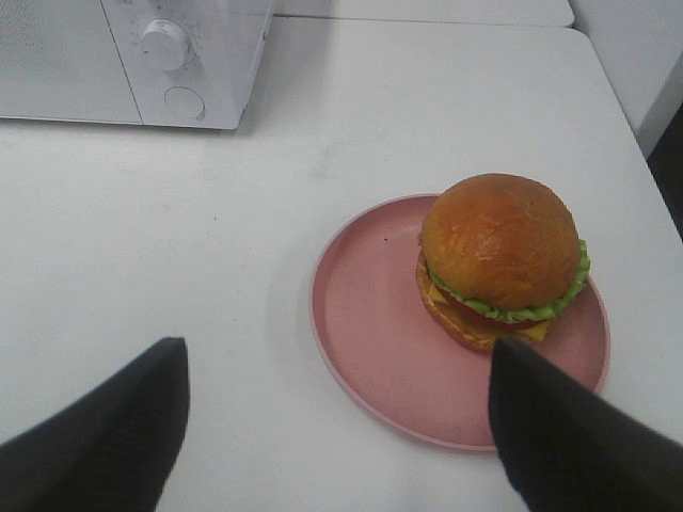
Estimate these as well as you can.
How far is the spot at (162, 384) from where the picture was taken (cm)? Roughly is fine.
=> 10 centimeters
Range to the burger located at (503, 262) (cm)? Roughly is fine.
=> 31 centimeters
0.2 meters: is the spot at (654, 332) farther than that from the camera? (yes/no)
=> yes
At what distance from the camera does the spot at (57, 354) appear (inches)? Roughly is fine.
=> 15 inches
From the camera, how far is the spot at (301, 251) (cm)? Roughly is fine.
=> 44 centimeters
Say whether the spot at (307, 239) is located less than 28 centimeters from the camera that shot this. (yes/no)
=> no
